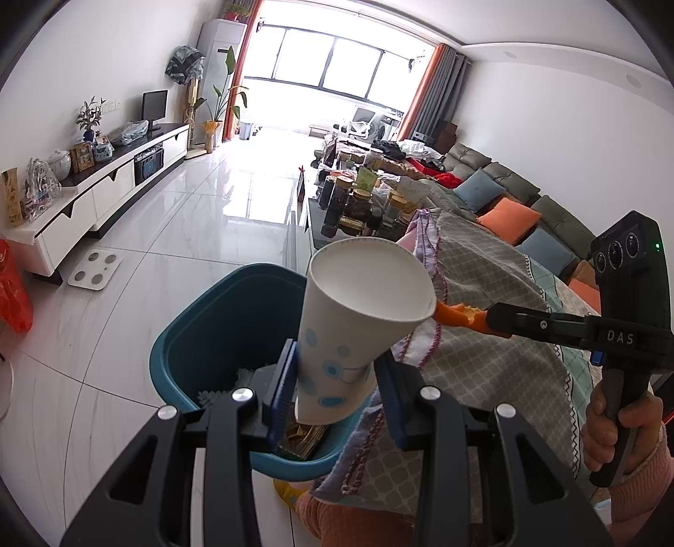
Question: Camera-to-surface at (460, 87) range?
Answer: Close to 2.66 meters.

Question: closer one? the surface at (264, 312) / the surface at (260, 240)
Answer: The surface at (264, 312) is nearer.

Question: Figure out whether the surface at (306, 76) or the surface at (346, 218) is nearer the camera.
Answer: The nearer one is the surface at (346, 218).

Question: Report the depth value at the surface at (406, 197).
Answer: I'd estimate 1.12 meters.

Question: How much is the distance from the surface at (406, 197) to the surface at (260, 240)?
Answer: approx 0.87 meters

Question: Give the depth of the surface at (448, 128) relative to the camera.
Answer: Somewhere near 2.83 meters.

